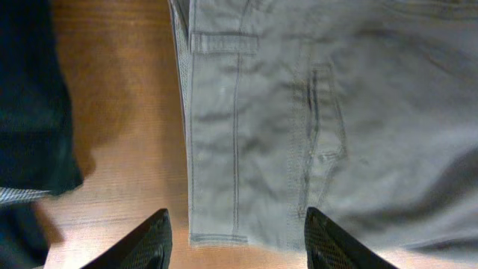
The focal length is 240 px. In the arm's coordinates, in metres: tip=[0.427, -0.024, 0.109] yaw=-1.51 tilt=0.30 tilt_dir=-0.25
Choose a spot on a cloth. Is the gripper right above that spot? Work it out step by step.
Cloth: pixel (329, 83)
Going straight down, the gripper lands at: (225, 151)
Gap right in the image ~ 0.090 m
Gap up in the image ~ 0.059 m
Image right, in the arm's axes = (cos(yaw), sin(yaw)) = (cos(-1.51), sin(-1.51)) = (0.061, -0.998)
Image up, in the arm's axes = (-sin(yaw), cos(yaw)) = (0.998, 0.061)
Move = gap right * image right + gap up * image up = 0.090 * (0.061, -0.998) + 0.059 * (0.998, 0.061) = (0.064, -0.086) m
New position = tip + move = (0.427, -0.024) + (0.064, -0.086) = (0.491, -0.110) m
Distance to move = sqrt(0.064**2 + (-0.086)**2) = 0.107 m
Lined up (within 0.02 m)? 0.107 >= 0.02, so no
